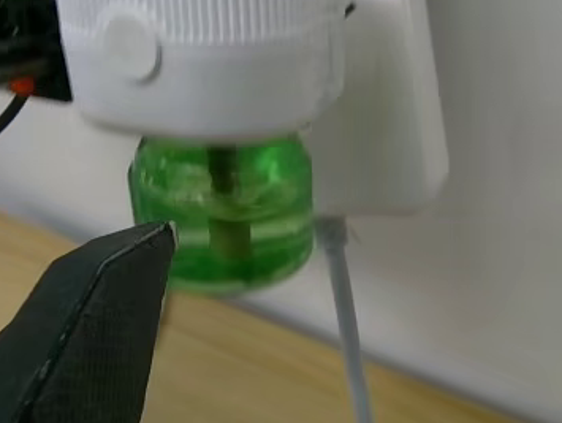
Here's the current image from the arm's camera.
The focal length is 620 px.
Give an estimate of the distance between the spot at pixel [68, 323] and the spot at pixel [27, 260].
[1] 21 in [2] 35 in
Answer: 1
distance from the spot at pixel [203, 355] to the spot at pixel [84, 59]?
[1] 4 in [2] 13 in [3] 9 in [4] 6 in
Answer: 2
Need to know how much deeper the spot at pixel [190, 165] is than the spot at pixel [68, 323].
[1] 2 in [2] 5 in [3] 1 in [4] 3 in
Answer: 1
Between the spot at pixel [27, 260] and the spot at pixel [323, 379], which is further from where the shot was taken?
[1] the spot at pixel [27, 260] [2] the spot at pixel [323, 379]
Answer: 1
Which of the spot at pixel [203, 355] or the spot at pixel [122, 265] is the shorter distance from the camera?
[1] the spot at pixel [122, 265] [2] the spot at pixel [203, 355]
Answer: 1
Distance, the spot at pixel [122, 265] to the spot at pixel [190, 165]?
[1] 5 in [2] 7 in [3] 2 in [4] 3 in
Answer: 3
